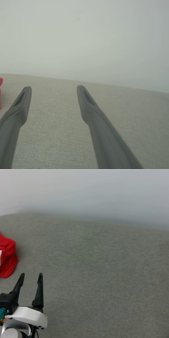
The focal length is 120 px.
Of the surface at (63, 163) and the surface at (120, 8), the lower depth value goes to the surface at (63, 163).
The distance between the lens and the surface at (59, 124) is 26.4 centimetres.
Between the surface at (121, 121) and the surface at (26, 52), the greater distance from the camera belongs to the surface at (26, 52).
